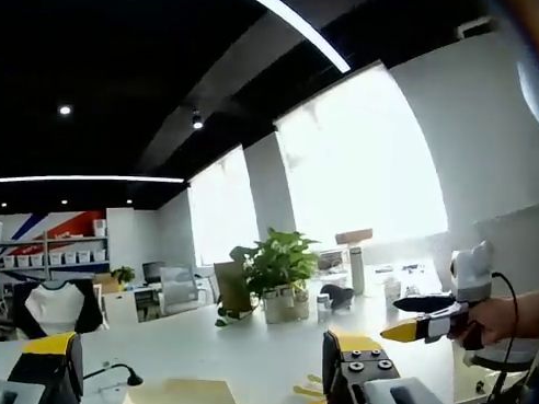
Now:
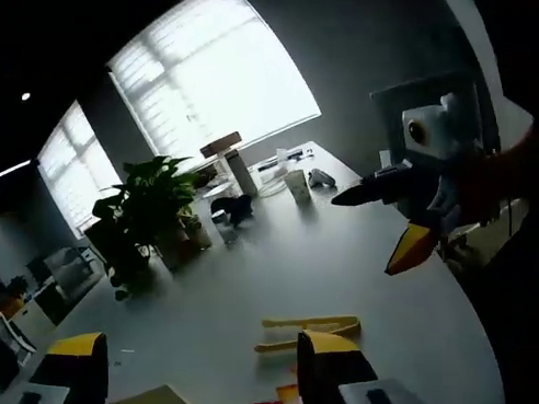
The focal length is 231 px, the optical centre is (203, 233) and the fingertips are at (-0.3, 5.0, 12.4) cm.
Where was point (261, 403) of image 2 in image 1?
out of view
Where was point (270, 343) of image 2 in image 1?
[306, 388]
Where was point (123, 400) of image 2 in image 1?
[187, 379]
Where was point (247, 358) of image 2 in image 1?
[285, 391]
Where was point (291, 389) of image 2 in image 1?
out of view
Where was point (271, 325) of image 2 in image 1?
[313, 380]
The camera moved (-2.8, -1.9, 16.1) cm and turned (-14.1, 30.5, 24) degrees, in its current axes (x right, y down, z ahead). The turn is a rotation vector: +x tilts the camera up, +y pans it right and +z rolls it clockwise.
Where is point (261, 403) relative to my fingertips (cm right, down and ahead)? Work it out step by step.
Same point in image 1: out of view, so can't triangulate
Depth by eye: about 20.2 cm
Right of the camera: about 6.5 cm
Down from the camera: about 19.1 cm
From the fingertips = (right, down, depth) - fingertips = (6.5, 19.1, 20.2) - (-0.3, 5.0, 12.4) = (6.8, 14.1, 7.8) cm
Would the fingertips close on that exact spot? no
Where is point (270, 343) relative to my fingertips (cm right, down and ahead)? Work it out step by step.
Same point in image 1: (306, 388)
Lens distortion: too large to triangulate
Depth by eye: about 28.6 cm
Right of the camera: about 9.3 cm
Down from the camera: about 15.3 cm
From the fingertips = (right, down, depth) - fingertips = (9.3, 15.3, 28.6) - (-0.3, 5.0, 12.4) = (9.6, 10.3, 16.2) cm
Would the fingertips close on that exact spot? no
